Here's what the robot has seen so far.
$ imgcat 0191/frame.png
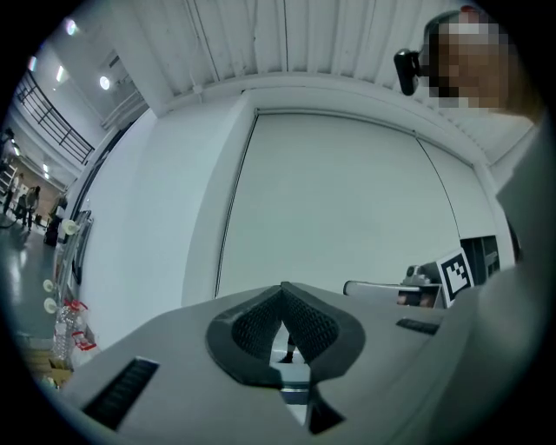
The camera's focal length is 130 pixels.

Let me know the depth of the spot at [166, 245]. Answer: 16.4 inches
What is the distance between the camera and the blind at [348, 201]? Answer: 26.2 inches
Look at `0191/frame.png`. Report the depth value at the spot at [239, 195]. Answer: 28.3 inches
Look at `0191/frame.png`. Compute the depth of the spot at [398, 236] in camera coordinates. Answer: 22.5 inches
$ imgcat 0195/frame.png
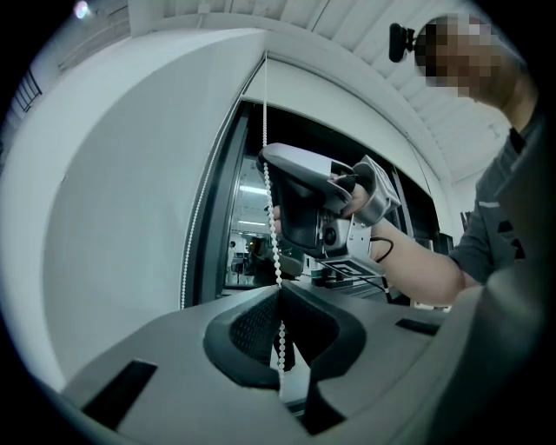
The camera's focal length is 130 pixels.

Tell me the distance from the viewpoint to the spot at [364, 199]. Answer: 5.3 inches
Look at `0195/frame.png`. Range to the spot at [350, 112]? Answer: 23.7 inches
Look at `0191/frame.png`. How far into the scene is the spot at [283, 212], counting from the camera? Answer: 26.2 inches
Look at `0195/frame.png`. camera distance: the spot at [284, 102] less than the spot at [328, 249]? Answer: no
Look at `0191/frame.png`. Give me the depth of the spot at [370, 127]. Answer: 36.1 inches
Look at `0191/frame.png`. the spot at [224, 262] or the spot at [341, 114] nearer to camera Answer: the spot at [224, 262]
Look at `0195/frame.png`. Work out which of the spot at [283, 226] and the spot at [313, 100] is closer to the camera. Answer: the spot at [283, 226]
